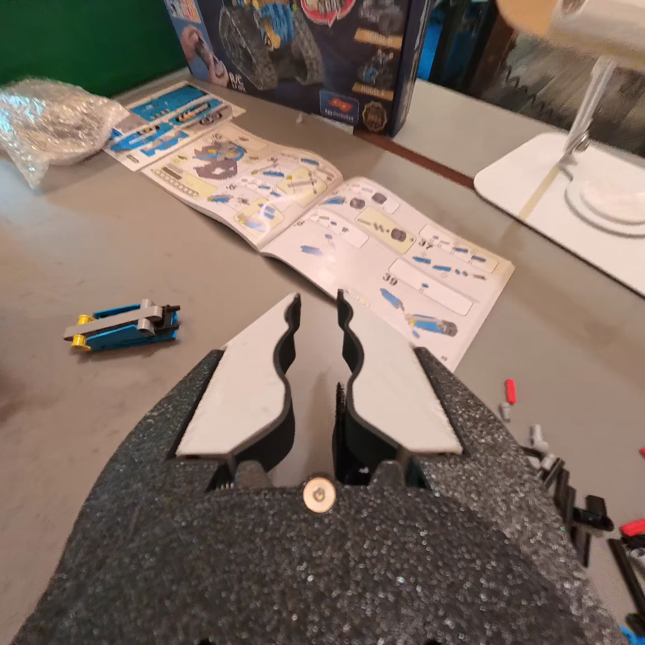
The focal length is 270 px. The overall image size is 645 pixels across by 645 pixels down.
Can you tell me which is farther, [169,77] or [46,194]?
[169,77]

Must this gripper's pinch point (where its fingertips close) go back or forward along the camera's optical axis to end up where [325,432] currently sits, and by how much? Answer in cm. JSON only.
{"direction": "forward", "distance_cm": 2.0}

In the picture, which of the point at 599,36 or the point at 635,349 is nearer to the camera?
the point at 599,36

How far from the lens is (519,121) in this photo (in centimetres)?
34.5

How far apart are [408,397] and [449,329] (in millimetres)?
148

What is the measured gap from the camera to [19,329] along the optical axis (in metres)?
0.207

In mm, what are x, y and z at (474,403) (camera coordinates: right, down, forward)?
(42, 22, 74)

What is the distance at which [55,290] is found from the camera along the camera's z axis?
22.4cm

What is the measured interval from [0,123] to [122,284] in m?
0.229

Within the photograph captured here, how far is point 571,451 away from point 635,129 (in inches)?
97.47

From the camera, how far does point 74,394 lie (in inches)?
7.24

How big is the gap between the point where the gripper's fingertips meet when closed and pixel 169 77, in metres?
0.486

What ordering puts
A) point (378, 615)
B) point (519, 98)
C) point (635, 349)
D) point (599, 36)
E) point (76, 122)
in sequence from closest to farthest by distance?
1. point (378, 615)
2. point (599, 36)
3. point (635, 349)
4. point (76, 122)
5. point (519, 98)

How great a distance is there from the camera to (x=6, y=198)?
0.909 feet

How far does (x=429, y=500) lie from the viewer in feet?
0.166

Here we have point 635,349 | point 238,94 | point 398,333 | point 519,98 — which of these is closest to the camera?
point 398,333

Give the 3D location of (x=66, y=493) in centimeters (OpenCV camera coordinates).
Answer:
(-14.9, 9.9, 15.7)

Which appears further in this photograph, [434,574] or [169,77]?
[169,77]

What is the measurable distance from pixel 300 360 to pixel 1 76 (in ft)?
1.489

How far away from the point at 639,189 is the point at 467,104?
222mm

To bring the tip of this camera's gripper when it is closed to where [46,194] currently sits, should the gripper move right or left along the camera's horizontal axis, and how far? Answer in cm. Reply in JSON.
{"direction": "left", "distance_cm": 28.6}

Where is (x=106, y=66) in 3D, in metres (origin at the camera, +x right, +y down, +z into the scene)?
(-0.280, -0.333, 0.351)

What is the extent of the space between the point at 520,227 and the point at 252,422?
303 millimetres

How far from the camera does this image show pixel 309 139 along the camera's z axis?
32.9 centimetres

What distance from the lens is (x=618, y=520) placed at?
0.150 m

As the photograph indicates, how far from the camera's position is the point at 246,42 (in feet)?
1.047

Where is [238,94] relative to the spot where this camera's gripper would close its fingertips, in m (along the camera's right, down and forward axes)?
(-0.117, -0.303, 0.226)
